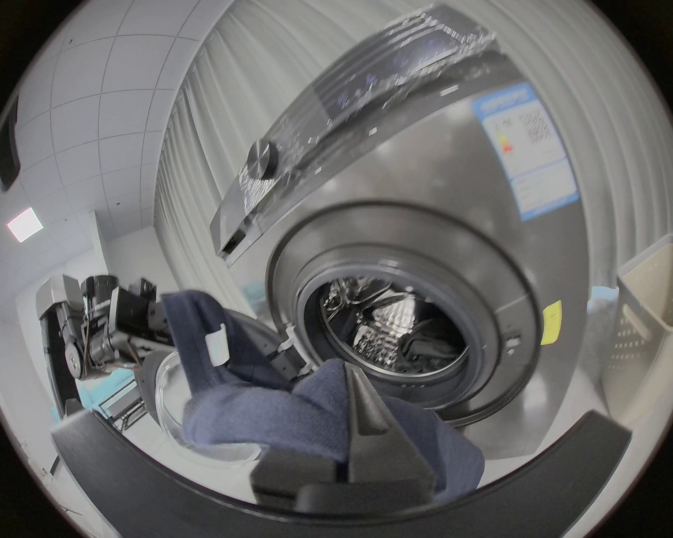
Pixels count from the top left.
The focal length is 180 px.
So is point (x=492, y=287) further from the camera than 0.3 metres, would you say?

No

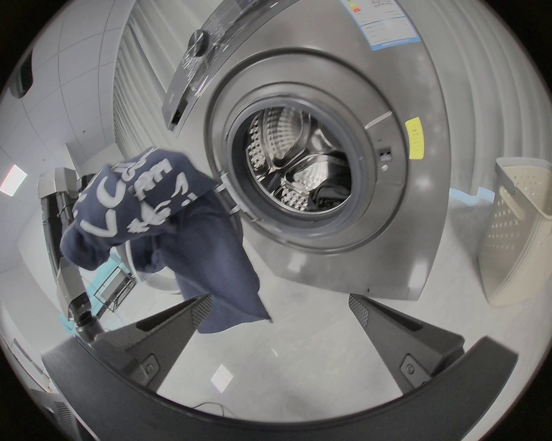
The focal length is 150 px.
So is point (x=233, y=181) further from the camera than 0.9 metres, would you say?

No

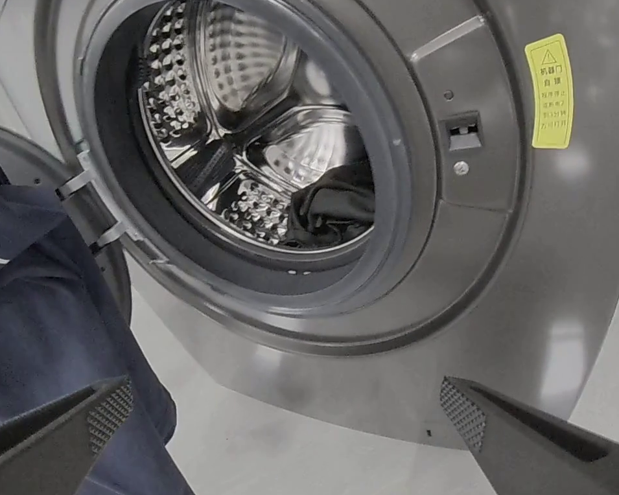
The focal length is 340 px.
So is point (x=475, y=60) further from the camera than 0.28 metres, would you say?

No

